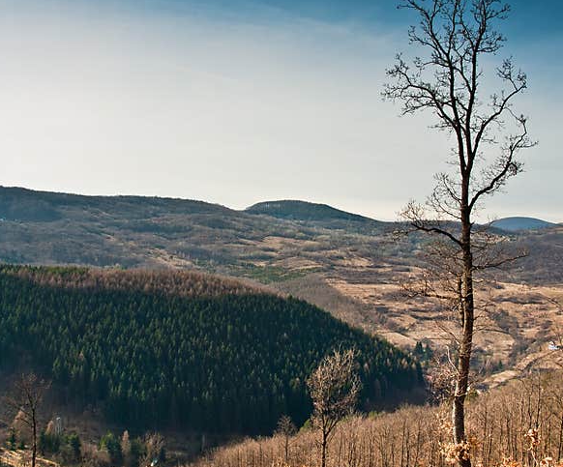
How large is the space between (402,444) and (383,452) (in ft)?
11.9

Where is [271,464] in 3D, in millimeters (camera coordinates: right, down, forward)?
(-1429, 32464, 69543)

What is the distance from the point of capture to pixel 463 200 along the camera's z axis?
1434 centimetres

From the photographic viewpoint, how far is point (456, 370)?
46.1 feet

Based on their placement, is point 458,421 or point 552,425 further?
point 552,425

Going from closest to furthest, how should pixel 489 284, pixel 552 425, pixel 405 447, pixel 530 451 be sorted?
pixel 530 451 < pixel 489 284 < pixel 552 425 < pixel 405 447

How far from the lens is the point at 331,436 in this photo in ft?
229

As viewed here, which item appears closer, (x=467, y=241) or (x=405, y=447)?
(x=467, y=241)

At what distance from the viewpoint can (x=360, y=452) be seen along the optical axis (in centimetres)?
6402

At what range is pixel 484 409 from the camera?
202 feet

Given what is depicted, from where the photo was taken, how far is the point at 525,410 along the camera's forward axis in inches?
2194

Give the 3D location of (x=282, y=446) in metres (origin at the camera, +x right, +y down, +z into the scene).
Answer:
(0.21, 32.00, 74.58)

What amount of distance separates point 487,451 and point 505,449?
8.28 metres

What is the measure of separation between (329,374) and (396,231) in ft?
67.1

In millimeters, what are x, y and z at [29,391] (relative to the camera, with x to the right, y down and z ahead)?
(-15425, 9687, 30435)

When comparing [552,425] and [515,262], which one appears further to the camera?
[552,425]

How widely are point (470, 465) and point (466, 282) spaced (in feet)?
16.3

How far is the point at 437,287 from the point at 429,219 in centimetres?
196

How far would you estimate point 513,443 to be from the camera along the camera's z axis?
2013 inches

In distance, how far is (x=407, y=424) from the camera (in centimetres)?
6886

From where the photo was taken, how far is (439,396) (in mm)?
14783

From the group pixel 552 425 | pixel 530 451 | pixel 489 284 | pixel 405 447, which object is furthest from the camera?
pixel 405 447

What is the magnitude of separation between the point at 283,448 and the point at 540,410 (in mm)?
36662
